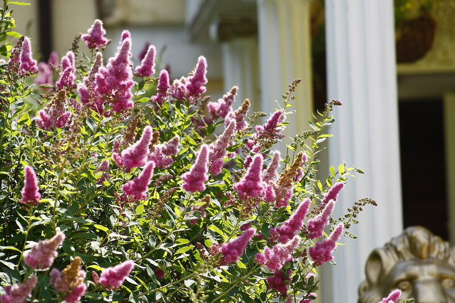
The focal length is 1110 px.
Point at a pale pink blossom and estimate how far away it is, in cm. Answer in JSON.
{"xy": [251, 180], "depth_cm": 205.5}
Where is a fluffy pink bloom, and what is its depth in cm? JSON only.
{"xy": [220, 148], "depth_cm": 214.5}
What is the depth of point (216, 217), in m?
2.18
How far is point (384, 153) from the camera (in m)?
3.14
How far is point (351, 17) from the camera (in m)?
3.20
